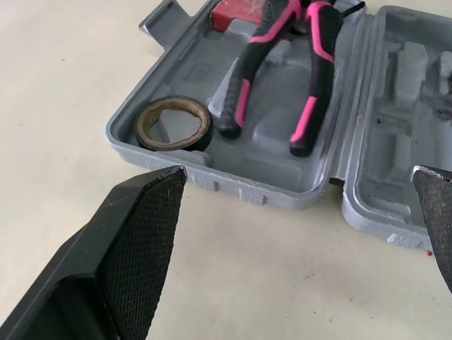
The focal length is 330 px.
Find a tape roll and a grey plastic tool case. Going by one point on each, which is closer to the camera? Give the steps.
Tape roll: at (198, 140), depth ≈ 17.9 cm
Grey plastic tool case: at (396, 55), depth ≈ 23.9 cm
Depths: 17.9 < 23.9
Closer to the camera: tape roll
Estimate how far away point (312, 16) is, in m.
0.195
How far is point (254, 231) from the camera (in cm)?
16.2
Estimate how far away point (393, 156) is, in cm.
18.8
